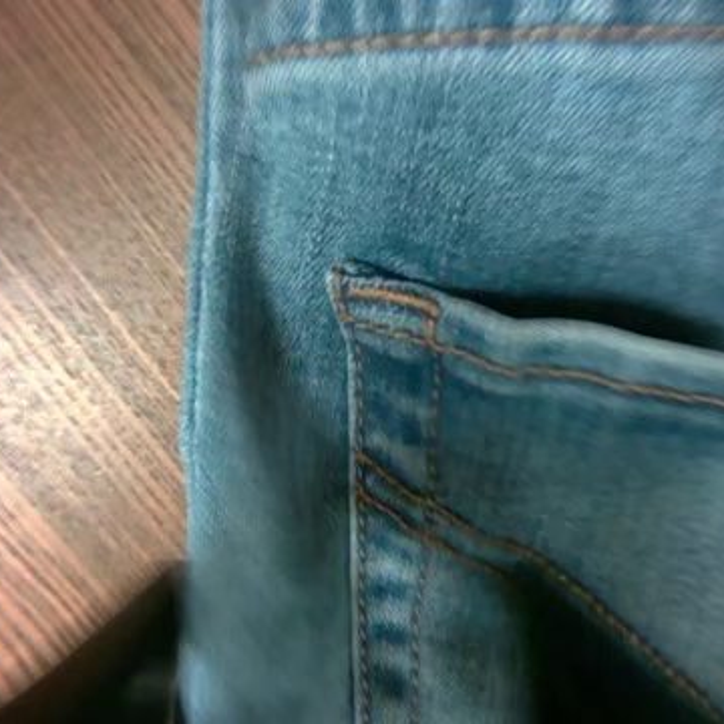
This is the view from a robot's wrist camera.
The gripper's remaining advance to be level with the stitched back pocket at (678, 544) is 0.9 in.
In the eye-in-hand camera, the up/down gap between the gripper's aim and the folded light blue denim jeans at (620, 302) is 1.2 in up.
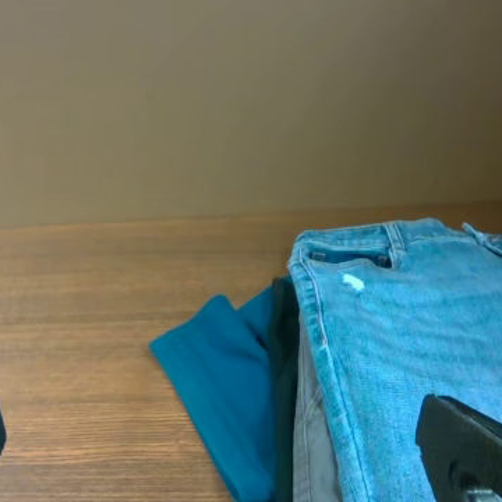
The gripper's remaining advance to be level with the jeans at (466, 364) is 6.8 in.
